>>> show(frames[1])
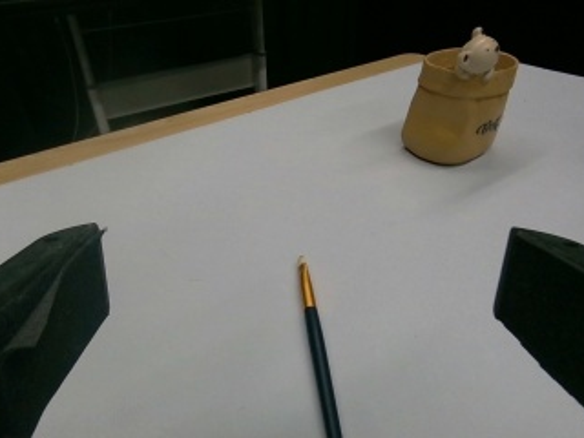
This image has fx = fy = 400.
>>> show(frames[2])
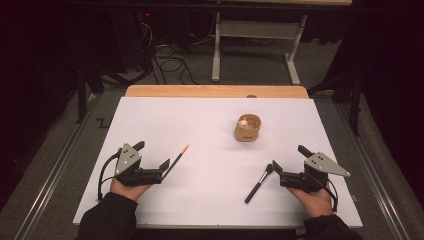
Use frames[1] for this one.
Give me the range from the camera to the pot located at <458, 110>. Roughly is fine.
32 cm.
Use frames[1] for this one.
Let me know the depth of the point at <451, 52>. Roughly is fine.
37 cm.
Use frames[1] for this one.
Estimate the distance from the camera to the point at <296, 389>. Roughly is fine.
19 cm.
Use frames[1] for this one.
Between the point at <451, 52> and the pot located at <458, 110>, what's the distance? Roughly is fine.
8 cm.
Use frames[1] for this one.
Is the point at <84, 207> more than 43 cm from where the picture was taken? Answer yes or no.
No.
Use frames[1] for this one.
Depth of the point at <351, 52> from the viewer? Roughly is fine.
180 cm.
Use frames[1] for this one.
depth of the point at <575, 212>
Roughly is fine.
30 cm.
